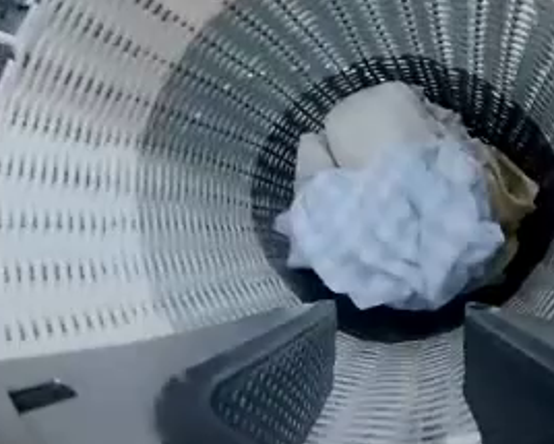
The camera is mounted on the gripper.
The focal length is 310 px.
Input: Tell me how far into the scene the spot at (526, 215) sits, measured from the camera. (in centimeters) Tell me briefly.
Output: About 26.7 centimeters from the camera.
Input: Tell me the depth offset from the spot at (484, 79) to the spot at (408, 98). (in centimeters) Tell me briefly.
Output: 8.0 centimeters behind.
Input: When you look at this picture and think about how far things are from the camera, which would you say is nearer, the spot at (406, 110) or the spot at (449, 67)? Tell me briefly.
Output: The nearer one is the spot at (449, 67).
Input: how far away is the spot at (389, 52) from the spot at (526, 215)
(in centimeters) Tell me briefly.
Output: Approximately 23.9 centimeters.
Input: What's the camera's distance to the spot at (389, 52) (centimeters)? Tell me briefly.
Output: It's about 28.0 centimeters away.
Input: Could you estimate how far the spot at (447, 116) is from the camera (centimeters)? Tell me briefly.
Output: Maybe 30.4 centimeters.
